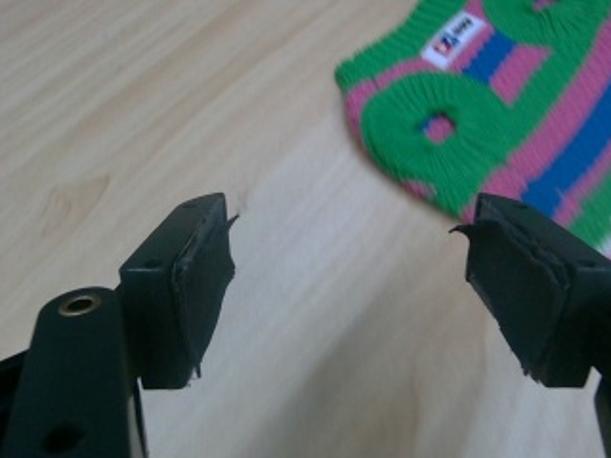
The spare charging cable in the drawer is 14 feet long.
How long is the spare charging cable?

The spare charging cable is 14 feet long.

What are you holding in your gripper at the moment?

Nothing, it's empty.

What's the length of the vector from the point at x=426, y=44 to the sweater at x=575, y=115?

about 78 millimetres

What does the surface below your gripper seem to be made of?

It seems to be made of light-coloured wood or a wood-look material.

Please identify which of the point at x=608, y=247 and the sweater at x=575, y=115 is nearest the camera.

the point at x=608, y=247

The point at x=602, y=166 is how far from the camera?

about 166 millimetres

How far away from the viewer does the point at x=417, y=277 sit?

about 162 millimetres

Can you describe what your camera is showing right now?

My dark gripper fingers are open above a pale wood-grain surface, with a green, pink and blue striped knitted item at the upper right.

